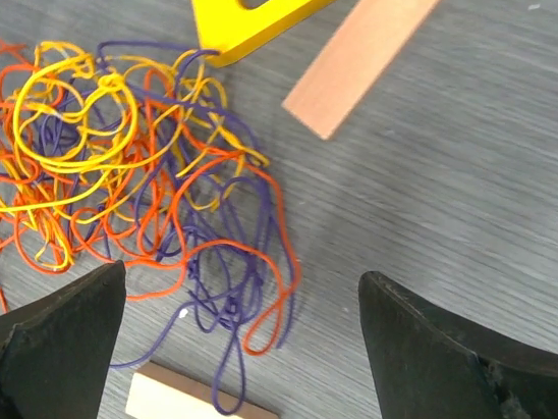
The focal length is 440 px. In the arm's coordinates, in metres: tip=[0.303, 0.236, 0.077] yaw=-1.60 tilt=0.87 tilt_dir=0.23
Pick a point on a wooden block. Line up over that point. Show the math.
Wooden block: at (169, 399)
Spot straight below the gripper: (280, 255)
Error right in the image ≈ -0.053 m
Error up in the image ≈ -0.073 m
Image right, in the arm's axes = (cos(yaw), sin(yaw)) = (cos(-1.60), sin(-1.60)) = (-0.029, -1.000)
Image up, in the arm's axes = (-sin(yaw), cos(yaw)) = (1.000, -0.029)
Move = error right × image right + error up × image up = -0.053 × (-0.029, -1.000) + (-0.073) × (1.000, -0.029) = (-0.071, 0.055) m
New position = tip + move = (0.303, 0.236) + (-0.071, 0.055) = (0.232, 0.291) m
Length of the move = √((-0.071)² + 0.055²) = 0.090 m
Already lined up (within 0.02 m)? 0.090 ≥ 0.02, so no
